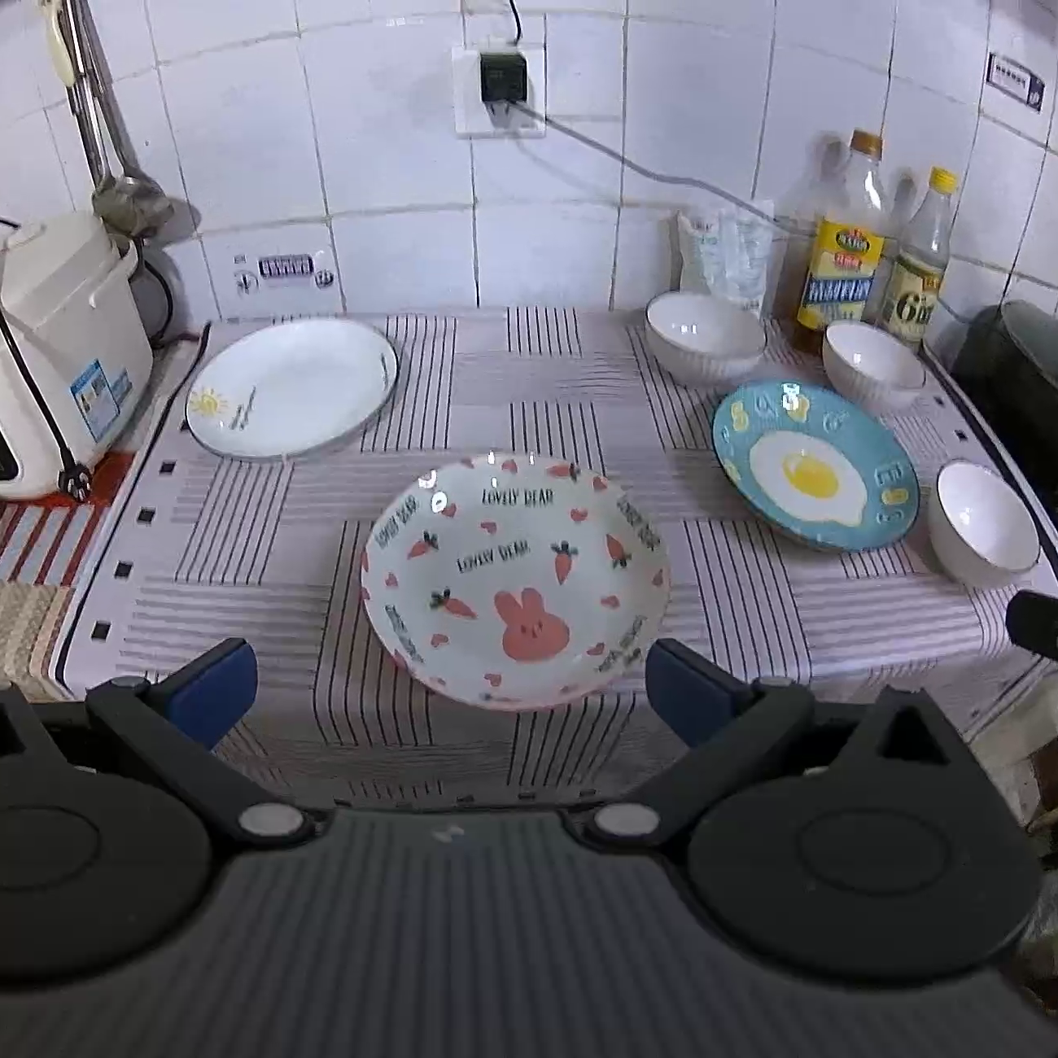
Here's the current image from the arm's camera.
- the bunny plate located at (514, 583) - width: 194 millimetres
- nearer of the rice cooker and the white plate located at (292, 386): the rice cooker
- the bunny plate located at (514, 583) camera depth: 397 millimetres
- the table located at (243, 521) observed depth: 452 millimetres
